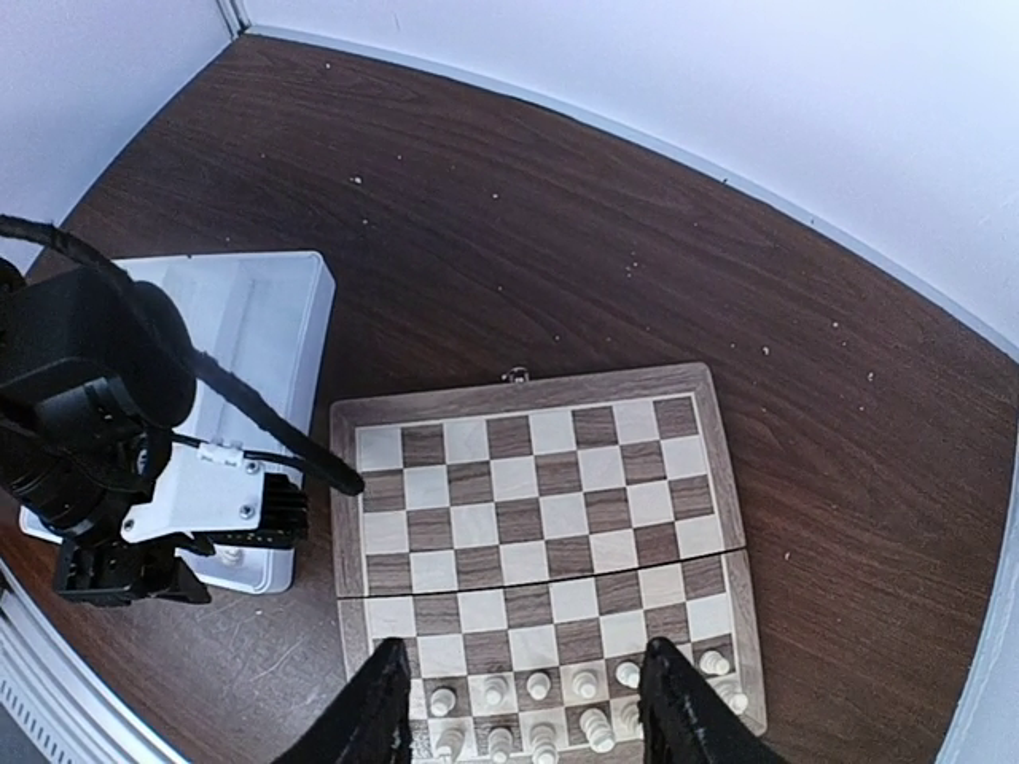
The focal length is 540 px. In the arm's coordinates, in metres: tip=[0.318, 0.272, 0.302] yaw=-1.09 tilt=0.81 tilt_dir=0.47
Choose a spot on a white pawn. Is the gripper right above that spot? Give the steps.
White pawn: at (596, 728)
Where the gripper would land: (520, 614)
Offset right in the picture ≈ 0.045 m
Offset up in the picture ≈ -0.073 m
Picture right, in the arm's axes = (cos(yaw), sin(yaw)) = (cos(-1.09), sin(-1.09)) = (0.462, -0.887)
Picture up, in the arm's axes = (-sin(yaw), cos(yaw)) = (0.887, 0.462)
Move = offset right × picture right + offset up × picture up = 0.045 × (0.462, -0.887) + (-0.073) × (0.887, 0.462) = (-0.044, -0.074) m
Target = tip + move = (0.318, 0.272) + (-0.044, -0.074) = (0.274, 0.198) m
Distance to move = √((-0.044)² + (-0.074)²) = 0.086 m
Lined up (within 0.02 m)? 0.086 ≥ 0.02, so no
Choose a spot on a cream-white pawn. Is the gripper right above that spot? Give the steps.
Cream-white pawn: at (500, 739)
Where the gripper would land: (520, 614)
Offset right in the picture ≈ -0.014 m
Offset up in the picture ≈ -0.089 m
Picture right, in the arm's axes = (cos(yaw), sin(yaw)) = (cos(-1.09), sin(-1.09)) = (0.462, -0.887)
Picture up, in the arm's axes = (-sin(yaw), cos(yaw)) = (0.887, 0.462)
Move = offset right × picture right + offset up × picture up = -0.014 × (0.462, -0.887) + (-0.089) × (0.887, 0.462) = (-0.085, -0.029) m
Target = tip + move = (0.318, 0.272) + (-0.085, -0.029) = (0.233, 0.243) m
Distance to move = √((-0.085)² + (-0.029)²) = 0.090 m
Lined up (within 0.02 m)? 0.090 ≥ 0.02, so no
